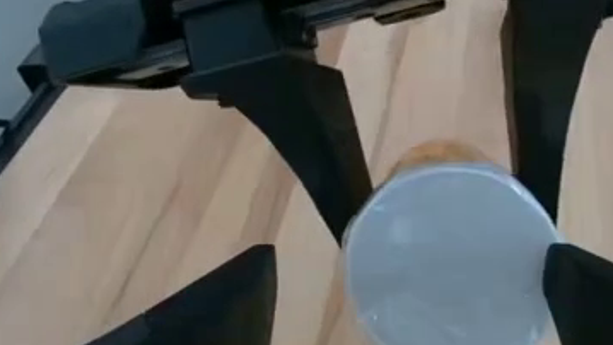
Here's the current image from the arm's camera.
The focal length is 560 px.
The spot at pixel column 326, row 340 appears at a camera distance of 0.286 m.
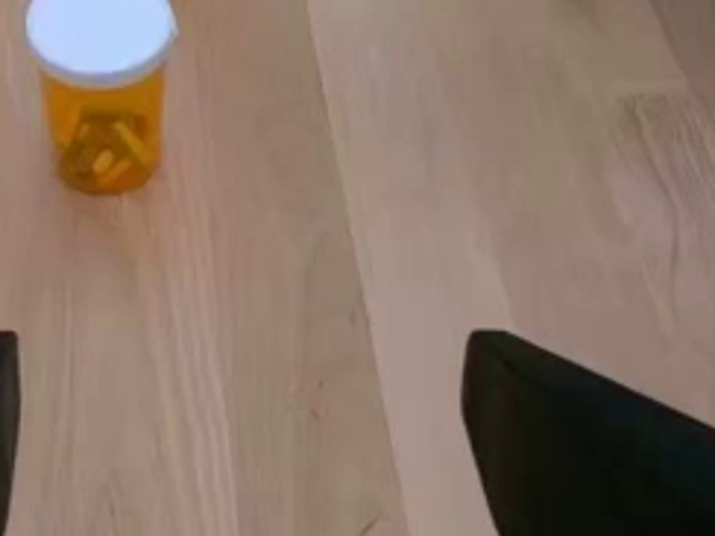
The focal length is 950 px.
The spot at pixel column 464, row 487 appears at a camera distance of 0.290 m.
